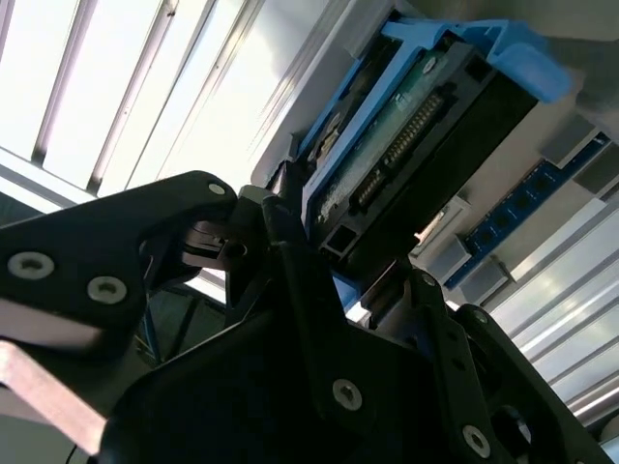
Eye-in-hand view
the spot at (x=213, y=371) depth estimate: 67 mm
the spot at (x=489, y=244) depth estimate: 258 mm
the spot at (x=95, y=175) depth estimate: 274 mm
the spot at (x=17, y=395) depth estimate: 68 mm
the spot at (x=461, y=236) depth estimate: 279 mm
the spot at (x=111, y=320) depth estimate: 63 mm
